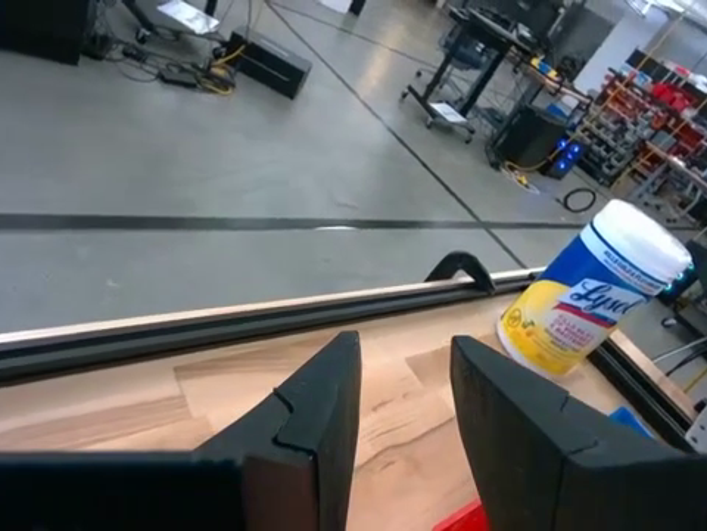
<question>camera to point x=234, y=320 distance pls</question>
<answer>I'd say 16.3 inches.</answer>
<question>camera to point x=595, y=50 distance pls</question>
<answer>I'd say 168.8 inches.</answer>
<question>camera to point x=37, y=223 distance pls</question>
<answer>I'd say 55.6 inches.</answer>
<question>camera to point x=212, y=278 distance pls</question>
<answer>I'd say 60.9 inches.</answer>
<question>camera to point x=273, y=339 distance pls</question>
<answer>I'd say 16.9 inches.</answer>
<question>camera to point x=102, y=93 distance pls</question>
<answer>I'd say 81.5 inches.</answer>
